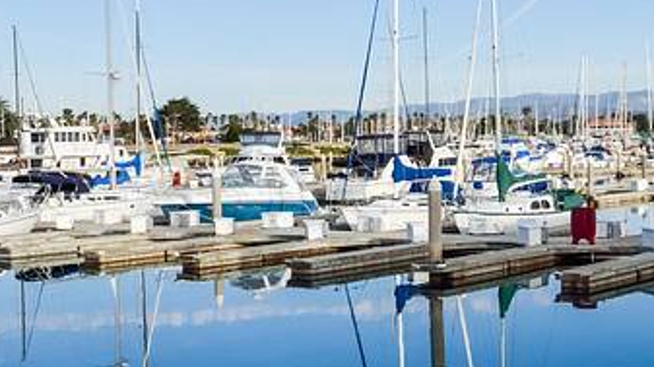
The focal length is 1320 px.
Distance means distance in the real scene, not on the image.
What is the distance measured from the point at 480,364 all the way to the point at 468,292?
314 inches

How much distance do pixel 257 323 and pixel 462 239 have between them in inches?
392

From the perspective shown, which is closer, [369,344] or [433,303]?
[369,344]

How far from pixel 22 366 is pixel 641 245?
50.2 feet

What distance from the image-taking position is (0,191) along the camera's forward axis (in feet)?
160

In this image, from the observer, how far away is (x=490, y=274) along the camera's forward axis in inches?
1126

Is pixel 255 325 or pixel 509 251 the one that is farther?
pixel 509 251

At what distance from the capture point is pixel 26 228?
39355 mm

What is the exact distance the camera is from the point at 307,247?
110 ft

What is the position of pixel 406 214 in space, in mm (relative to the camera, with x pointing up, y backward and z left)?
(-859, -36564, -2203)

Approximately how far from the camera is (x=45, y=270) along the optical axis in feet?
109

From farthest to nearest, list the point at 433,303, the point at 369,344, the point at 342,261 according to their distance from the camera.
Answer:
the point at 342,261 → the point at 433,303 → the point at 369,344

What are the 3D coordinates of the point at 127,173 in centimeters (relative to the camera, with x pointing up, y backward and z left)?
(38, -5657, 831)

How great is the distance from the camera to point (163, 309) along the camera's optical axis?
1036 inches

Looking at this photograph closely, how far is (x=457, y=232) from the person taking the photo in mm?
37079

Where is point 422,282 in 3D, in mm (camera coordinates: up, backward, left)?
(-2176, -28949, -2087)

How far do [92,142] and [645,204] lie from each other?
92.1ft

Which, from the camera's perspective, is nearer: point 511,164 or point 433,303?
point 433,303

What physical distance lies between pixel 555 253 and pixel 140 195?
18.9 m

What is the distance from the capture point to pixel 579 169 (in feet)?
250

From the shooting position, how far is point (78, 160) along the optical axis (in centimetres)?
6529

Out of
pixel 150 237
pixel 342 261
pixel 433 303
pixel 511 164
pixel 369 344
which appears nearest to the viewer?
pixel 369 344

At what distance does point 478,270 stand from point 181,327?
7.20 m
